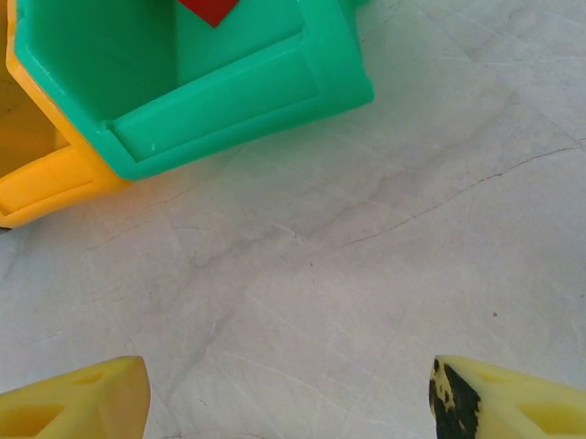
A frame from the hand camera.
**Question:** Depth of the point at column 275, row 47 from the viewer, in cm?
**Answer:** ~13.3 cm.

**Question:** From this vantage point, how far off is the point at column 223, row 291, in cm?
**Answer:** ~19.2 cm.

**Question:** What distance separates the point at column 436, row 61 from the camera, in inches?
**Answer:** ~6.0 in.

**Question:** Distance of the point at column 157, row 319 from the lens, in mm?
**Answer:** ~213 mm.

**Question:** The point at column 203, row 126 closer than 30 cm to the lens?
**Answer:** Yep.

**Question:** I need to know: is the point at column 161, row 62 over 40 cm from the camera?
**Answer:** Nope.

